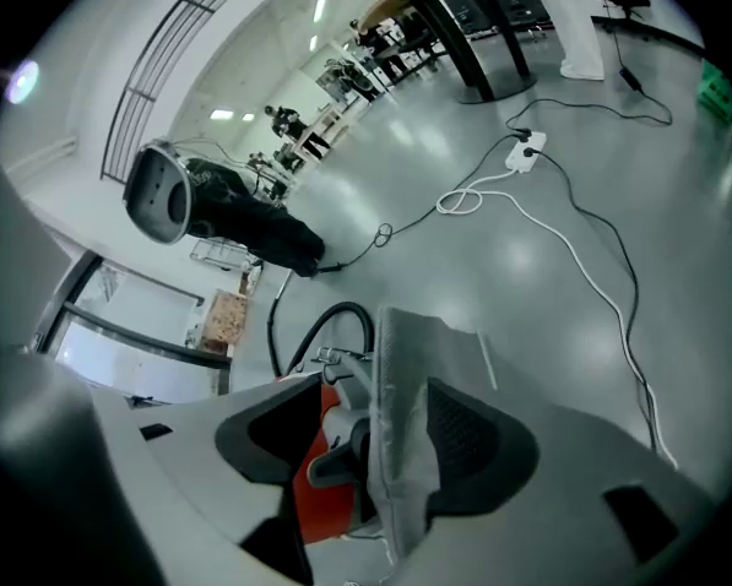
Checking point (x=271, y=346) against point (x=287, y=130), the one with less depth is point (x=271, y=346).
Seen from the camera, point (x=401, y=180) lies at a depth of 89.0 cm.
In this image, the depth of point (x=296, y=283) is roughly 134.9 cm.
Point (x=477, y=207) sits 54.2 cm from the camera.
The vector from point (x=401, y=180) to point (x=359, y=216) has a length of 31.0 cm.
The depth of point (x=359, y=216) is 104.6 cm.
